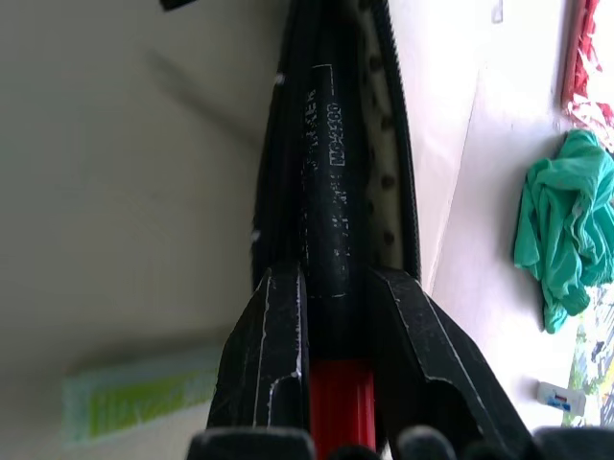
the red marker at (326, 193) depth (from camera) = 0.102 m
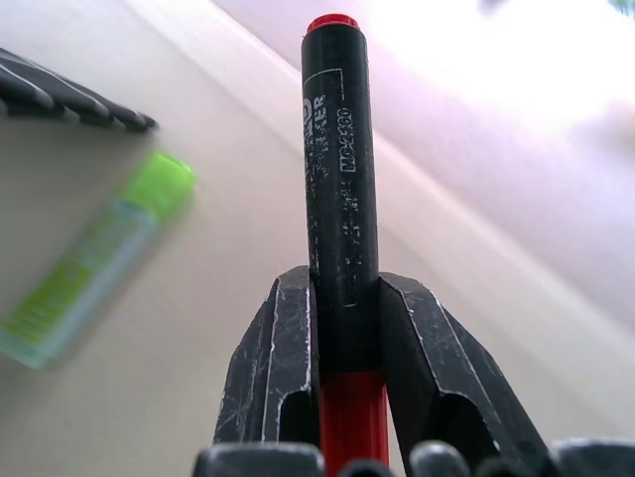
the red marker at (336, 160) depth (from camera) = 0.091 m
